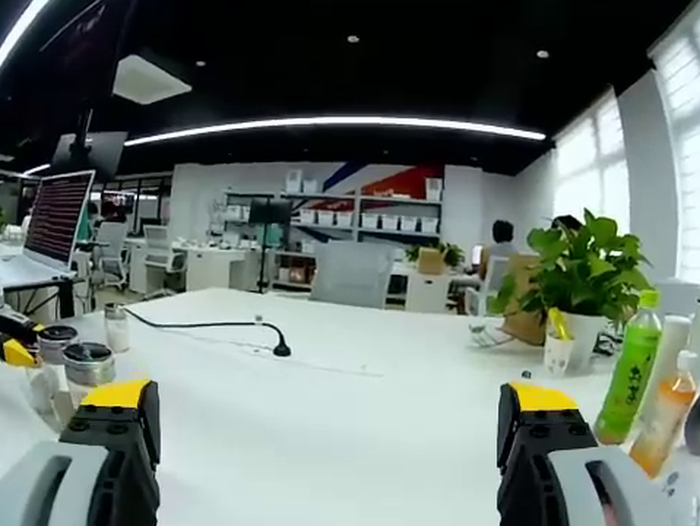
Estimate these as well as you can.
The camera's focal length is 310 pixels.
- Guess how far the point at (136, 412) is from the lens.
- around 0.07 m
- At what distance from the camera does the point at (336, 171) appear?
- around 5.20 m
- I'd like to know which is nearer the camera: the point at (342, 396) or the point at (348, 287).
- the point at (342, 396)
- Is the point at (367, 119) at less than 6 m from the camera? Yes or no?
- yes
- Under 1 m from the camera, the point at (504, 95)? Yes or no?
- no
- What's the camera's distance to the point at (444, 173)?
- around 5.00 m
- Work out how far the point at (348, 287) is from the point at (367, 119).
- around 2.53 m
- If you measured straight from the point at (342, 396) to the point at (336, 171) with a ruler, what would you get?
- around 5.08 m
